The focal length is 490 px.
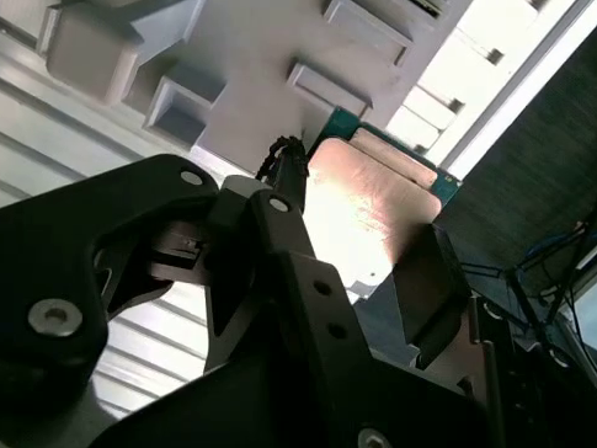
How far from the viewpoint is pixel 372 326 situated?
1.557m

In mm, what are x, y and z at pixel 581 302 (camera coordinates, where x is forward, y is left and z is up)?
(1257, -762, -210)

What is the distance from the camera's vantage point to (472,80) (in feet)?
1.067

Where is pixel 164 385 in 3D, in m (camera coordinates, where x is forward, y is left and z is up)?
(0.495, 0.135, -0.164)

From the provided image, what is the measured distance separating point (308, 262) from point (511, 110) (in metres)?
0.294

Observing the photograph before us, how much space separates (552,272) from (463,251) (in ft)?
0.795

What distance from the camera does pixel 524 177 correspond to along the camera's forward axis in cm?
124.2

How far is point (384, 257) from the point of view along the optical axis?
15.9 cm

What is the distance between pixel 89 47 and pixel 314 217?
0.111m

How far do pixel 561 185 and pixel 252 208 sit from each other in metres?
1.340

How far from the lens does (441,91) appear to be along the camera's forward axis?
13.03 inches

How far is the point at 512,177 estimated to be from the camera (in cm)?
124.4

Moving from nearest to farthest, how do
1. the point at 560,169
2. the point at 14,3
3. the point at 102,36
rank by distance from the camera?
1. the point at 102,36
2. the point at 14,3
3. the point at 560,169

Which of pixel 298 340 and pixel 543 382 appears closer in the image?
pixel 298 340

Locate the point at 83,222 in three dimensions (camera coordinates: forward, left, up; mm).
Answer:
(85, 37, 0)

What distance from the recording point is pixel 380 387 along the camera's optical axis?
73mm

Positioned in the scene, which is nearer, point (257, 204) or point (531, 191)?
point (257, 204)

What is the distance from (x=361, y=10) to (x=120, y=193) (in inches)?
9.46

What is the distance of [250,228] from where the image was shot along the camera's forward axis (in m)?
0.108

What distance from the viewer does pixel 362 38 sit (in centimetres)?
29.8

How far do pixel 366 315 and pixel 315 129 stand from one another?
1.258 metres

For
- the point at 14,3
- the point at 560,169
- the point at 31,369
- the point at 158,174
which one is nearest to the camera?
the point at 31,369
